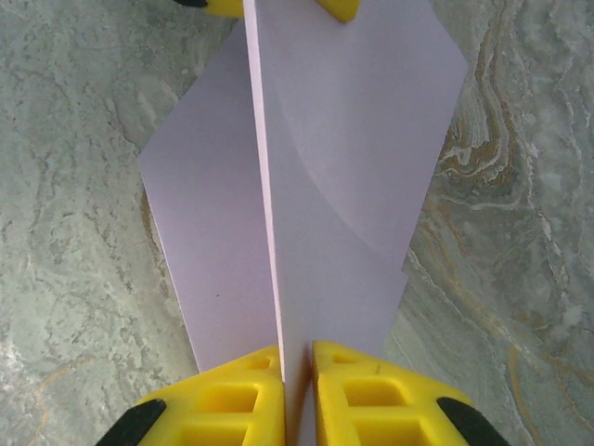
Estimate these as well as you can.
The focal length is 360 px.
Prompt: Out of the point at column 132, row 352 and the point at column 393, row 99, which one is the farther away?
Response: point at column 393, row 99

Prompt: Out of the point at column 121, row 360 and the point at column 251, row 100, which one is the farther away?
Response: point at column 251, row 100

Prompt: Out of the point at column 333, row 161 and the point at column 158, row 399, which one is the farther away?
Response: point at column 333, row 161

